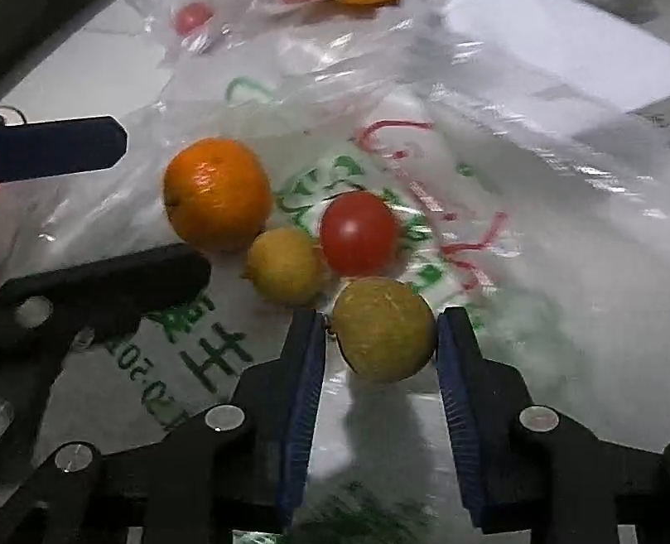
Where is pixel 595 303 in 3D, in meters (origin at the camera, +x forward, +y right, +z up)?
(0.137, 0.077, -0.012)

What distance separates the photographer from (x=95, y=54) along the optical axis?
13.14 inches

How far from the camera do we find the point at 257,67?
18.1cm

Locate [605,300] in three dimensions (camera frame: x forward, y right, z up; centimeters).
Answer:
(13.7, 8.0, -1.1)

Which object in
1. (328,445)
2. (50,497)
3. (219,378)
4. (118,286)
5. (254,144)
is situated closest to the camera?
(50,497)

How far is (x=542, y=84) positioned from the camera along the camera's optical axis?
0.119 meters

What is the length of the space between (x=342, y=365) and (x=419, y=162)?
2.60 inches

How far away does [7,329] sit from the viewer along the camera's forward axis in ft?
0.284

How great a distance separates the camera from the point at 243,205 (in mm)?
167

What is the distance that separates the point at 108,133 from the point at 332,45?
8.2cm

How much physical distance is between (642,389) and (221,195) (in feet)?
0.467

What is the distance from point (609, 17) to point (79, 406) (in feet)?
0.714

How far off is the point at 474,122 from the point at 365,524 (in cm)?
11.2

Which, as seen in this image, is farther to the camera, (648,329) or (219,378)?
(219,378)

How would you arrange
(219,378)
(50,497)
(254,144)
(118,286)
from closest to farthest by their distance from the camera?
(50,497), (118,286), (219,378), (254,144)

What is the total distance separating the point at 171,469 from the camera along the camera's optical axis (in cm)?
7.1

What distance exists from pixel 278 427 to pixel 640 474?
0.059 meters

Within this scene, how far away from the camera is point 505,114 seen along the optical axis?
0.125m

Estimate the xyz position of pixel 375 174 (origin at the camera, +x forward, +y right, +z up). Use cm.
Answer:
(16.2, 1.3, 3.1)

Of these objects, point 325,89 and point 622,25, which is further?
point 325,89

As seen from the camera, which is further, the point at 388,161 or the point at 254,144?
the point at 254,144

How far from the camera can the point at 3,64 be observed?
35.7 cm

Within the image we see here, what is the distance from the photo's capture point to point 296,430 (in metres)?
0.086
